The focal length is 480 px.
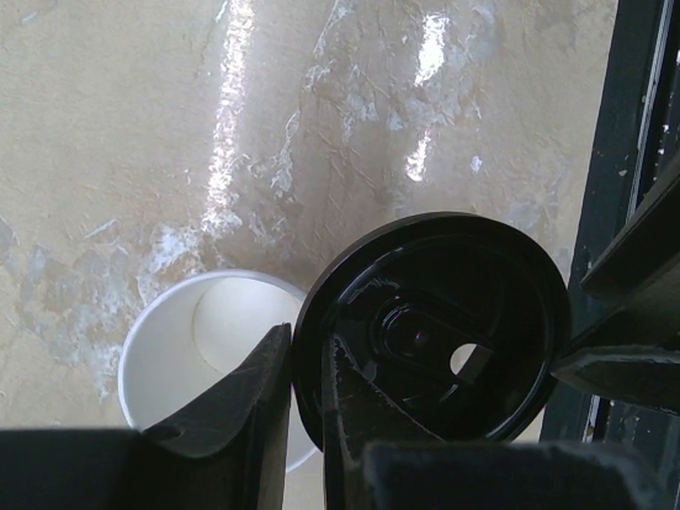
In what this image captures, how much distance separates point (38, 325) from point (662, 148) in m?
0.381

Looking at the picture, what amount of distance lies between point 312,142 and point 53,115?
0.456ft

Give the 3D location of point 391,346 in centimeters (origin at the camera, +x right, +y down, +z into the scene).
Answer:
(1.7, 3.0, 15.9)

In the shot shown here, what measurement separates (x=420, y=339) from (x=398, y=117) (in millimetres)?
157

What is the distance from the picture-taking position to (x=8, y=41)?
24.6cm

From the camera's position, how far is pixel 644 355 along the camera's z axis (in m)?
0.105

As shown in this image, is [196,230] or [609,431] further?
[609,431]

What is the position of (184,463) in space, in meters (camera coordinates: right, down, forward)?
(-0.013, 0.018, 0.041)

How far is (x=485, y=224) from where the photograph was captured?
0.462 feet

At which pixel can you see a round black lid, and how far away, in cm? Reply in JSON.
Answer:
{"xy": [430, 330], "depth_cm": 16.0}

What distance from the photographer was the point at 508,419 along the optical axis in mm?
158

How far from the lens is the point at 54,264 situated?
26.0 centimetres

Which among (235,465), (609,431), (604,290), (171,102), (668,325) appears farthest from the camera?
(609,431)

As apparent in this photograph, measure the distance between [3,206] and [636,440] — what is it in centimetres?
40.6

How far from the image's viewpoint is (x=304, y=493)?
0.291 meters

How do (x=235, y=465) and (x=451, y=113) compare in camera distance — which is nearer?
(x=235, y=465)

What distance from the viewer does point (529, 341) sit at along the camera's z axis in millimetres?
157

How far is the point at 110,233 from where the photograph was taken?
262mm
